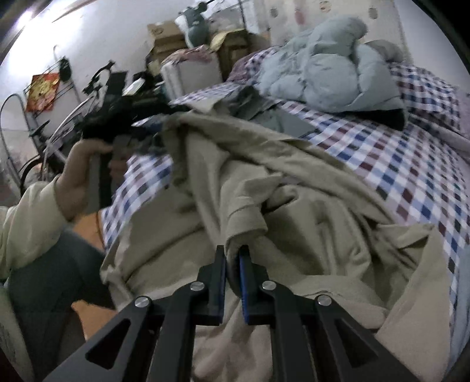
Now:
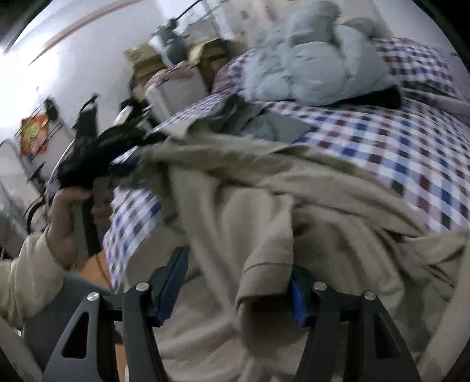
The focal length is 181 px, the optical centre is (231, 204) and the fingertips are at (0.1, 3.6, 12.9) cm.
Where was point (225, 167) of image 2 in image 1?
[235, 143]
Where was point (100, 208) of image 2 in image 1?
[118, 162]
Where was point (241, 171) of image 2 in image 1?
[247, 149]
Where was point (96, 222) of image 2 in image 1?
[113, 174]
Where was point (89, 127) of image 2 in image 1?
[117, 87]
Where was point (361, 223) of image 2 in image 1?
[343, 205]
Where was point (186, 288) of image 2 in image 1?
[188, 241]
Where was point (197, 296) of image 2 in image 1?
[197, 249]
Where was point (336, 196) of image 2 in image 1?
[326, 182]
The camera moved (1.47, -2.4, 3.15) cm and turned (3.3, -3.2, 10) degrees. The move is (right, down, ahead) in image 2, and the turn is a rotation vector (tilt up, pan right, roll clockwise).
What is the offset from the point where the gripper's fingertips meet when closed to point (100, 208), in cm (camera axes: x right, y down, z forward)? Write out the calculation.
Same point in image 1: (118, 162)
Lens distortion: too large to triangulate
Depth by eye ≈ 19.4 cm
Right of the camera ≈ -17.4 cm
Down from the camera ≈ 0.5 cm
From the fingertips = (right, down, depth) - fingertips = (-17.4, 0.5, 19.4) - (0.1, 3.6, 12.9) = (-17.5, -3.1, 6.5) cm
Between the fingers? no
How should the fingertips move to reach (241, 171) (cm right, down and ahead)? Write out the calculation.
Same point in image 1: (247, 149)
Lens distortion: too large to triangulate
Depth by eye ≈ 18.7 cm
Right of the camera = (x - centre x) · depth / focal length = (241 - 231) · 18.7 / 181 = 1.0 cm
Down from the camera = (y - centre y) · depth / focal length = (171 - 204) · 18.7 / 181 = -3.4 cm
From the fingertips = (right, down, depth) - fingertips = (1.0, -3.4, 18.7) - (0.1, 3.6, 12.9) = (0.9, -7.0, 5.8) cm
Between the fingers? no
